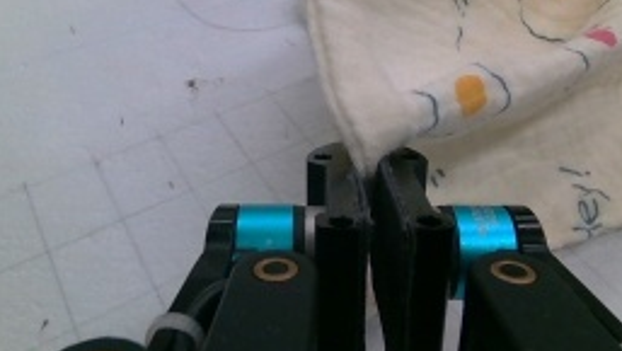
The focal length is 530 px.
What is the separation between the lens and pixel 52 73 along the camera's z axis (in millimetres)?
180

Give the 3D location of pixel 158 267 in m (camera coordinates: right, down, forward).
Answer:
(-0.039, 0.023, 0.133)

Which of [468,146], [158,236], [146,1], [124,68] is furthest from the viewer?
[146,1]

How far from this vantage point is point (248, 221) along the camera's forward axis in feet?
0.28

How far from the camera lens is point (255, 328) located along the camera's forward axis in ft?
0.20

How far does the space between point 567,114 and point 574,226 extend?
52 millimetres

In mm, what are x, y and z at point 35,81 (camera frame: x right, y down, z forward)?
(-94, -32, 177)

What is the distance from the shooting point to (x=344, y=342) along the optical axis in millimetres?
82

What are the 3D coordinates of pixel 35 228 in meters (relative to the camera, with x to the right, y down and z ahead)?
(-0.073, 0.014, 0.139)

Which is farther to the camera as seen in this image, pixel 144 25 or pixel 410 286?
pixel 144 25

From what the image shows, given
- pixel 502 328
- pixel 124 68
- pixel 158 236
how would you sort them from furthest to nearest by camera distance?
pixel 124 68 → pixel 158 236 → pixel 502 328

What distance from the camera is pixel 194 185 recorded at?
0.15 meters

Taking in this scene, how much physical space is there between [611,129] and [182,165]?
14.3cm

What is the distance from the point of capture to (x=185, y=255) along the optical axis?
13.6cm

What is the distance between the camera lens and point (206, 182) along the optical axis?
5.98 inches

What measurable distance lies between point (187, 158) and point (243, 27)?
0.07 meters

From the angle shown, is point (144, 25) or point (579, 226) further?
point (144, 25)

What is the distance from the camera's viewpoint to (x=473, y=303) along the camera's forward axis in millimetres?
71

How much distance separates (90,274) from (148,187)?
30 mm

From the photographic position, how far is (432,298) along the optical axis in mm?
81

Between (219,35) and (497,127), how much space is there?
0.11 meters

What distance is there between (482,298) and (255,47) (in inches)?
5.86

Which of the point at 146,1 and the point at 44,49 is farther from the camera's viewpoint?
the point at 146,1
